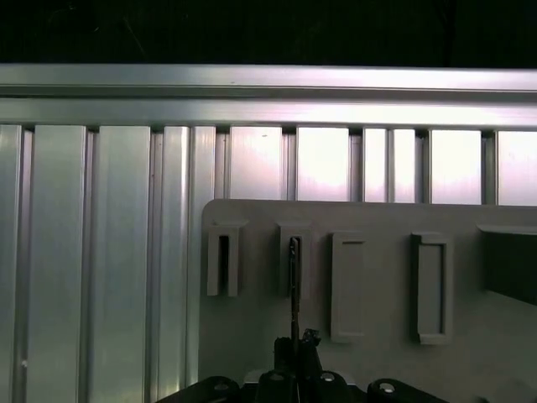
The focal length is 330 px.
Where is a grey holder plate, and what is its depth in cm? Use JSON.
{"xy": [252, 337], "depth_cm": 18.9}
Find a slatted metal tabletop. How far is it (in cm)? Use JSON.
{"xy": [110, 253], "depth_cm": 19.6}
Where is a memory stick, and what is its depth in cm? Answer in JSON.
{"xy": [294, 286], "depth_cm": 15.8}
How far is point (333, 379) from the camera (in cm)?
10.6
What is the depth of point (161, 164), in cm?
19.9
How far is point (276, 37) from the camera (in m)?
0.992
